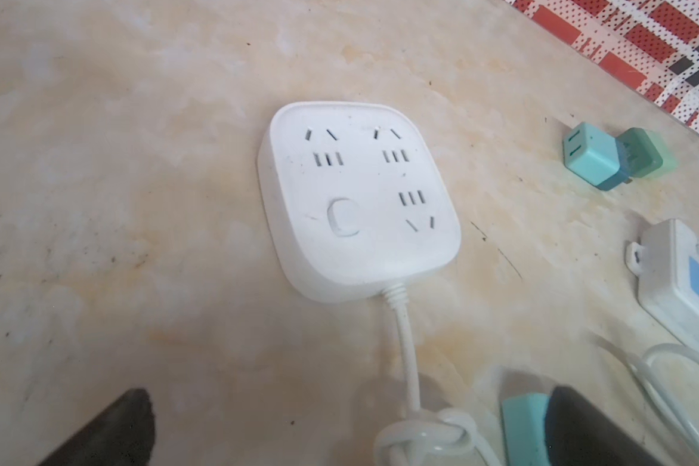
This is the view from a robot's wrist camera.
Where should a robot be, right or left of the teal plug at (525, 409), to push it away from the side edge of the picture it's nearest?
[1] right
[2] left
[1] right
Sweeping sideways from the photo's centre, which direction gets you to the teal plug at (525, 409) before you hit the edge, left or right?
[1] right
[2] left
[1] right
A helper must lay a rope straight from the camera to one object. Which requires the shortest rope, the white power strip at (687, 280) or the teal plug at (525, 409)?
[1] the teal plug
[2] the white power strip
[1] the teal plug
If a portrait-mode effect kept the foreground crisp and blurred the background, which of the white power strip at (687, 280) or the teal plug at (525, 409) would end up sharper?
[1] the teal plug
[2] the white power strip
[1] the teal plug
